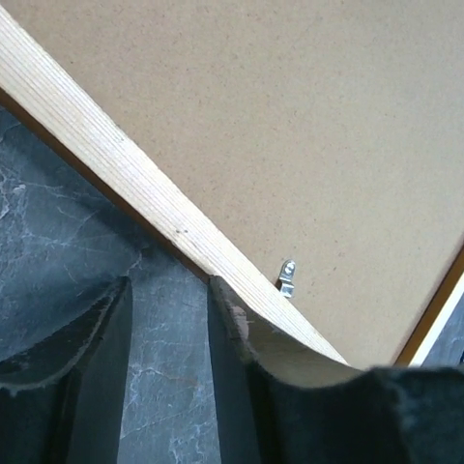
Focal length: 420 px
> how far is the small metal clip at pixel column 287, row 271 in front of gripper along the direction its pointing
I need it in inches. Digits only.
1.0
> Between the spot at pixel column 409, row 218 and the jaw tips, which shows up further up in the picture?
the spot at pixel column 409, row 218
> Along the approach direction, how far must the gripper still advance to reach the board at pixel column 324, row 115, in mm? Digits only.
72
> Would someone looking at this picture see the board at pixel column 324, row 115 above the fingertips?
yes
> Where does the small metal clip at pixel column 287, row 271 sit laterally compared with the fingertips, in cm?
5.3 right
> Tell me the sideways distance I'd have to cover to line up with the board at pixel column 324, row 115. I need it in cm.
6.8 right
